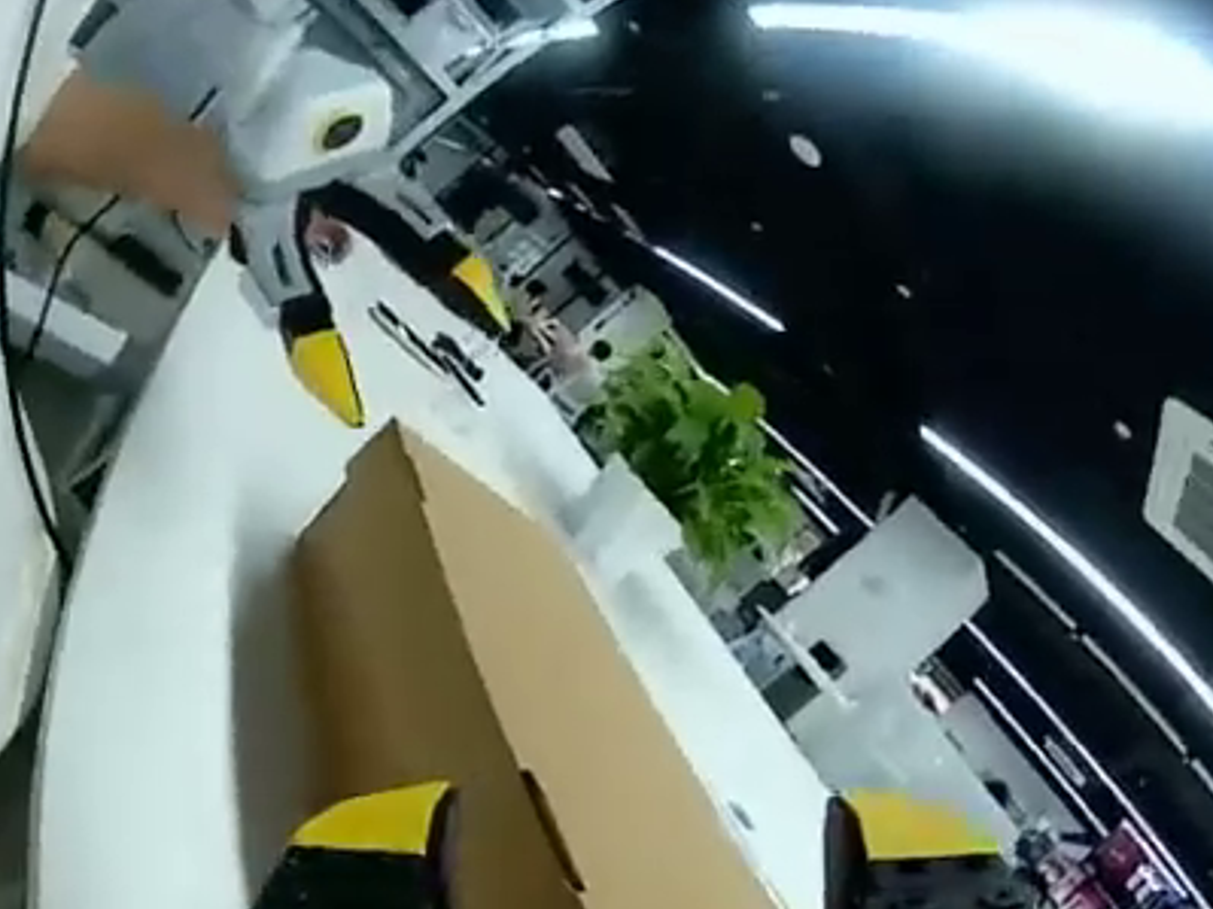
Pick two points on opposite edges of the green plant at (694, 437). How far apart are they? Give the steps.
Physical size ≈ 34.9 cm
Opposite edges: (627, 358), (781, 538)
Size in pixels = sqrt((781 - 627)^2 + (538 - 358)^2) = 237 px
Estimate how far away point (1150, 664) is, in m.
3.226
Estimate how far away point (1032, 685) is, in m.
4.649
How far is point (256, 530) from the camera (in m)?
0.304
